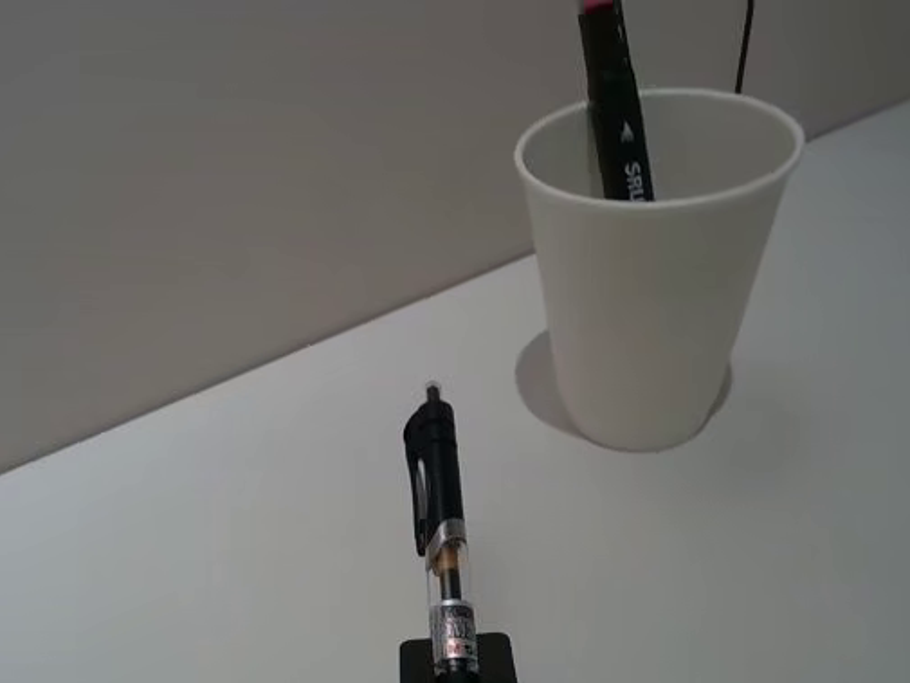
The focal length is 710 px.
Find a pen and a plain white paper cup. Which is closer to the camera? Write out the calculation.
Pen: at (435, 523), depth: about 18.5 cm
Plain white paper cup: at (649, 287), depth: about 22.6 cm
Depths: 18.5 < 22.6
Answer: pen
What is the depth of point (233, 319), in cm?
35.0
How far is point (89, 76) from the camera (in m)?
0.264
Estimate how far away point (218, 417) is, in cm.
34.0
